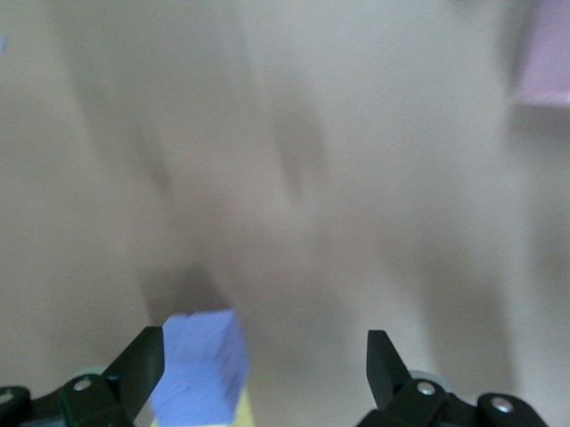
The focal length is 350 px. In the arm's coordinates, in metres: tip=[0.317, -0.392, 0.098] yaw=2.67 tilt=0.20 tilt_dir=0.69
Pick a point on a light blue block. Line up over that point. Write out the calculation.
Light blue block: pixel (197, 391)
Spot straight below the gripper: (285, 260)
Offset right in the image: about -0.057 m
Offset up in the image: about -0.074 m
Image right, in the arm's axes = (cos(yaw), sin(yaw)) = (cos(2.67), sin(2.67)) = (-0.891, 0.454)
Image up, in the arm's axes = (-sin(yaw), cos(yaw)) = (-0.454, -0.891)
Move = offset right * image right + offset up * image up = -0.057 * (-0.891, 0.454) + (-0.074) * (-0.454, -0.891) = (0.084, 0.040) m
New position = tip + move = (0.317, -0.392) + (0.084, 0.040) = (0.401, -0.352) m
Length of the move = sqrt(0.084^2 + 0.040^2) = 0.093 m
Lined up before the move (within 0.02 m)? 0.093 >= 0.02, so no
